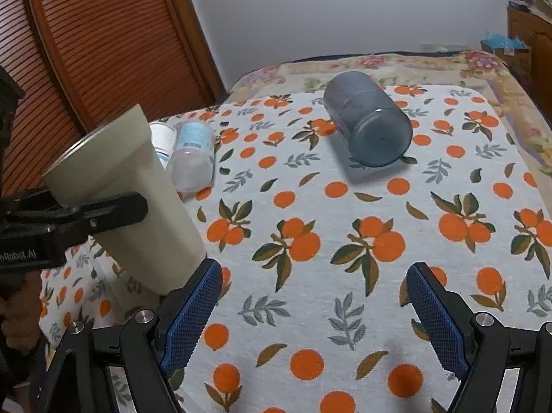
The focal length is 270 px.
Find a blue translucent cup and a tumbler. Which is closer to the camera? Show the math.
Blue translucent cup: pixel (367, 120), depth ≈ 21.6 cm
Tumbler: pixel (153, 221), depth ≈ 14.8 cm
Compare the depths: 14.8 < 21.6
Closer to the camera: tumbler
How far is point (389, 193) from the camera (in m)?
0.227
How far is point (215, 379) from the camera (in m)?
0.139
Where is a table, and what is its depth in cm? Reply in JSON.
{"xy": [365, 337], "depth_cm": 14.7}
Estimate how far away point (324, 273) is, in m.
0.187
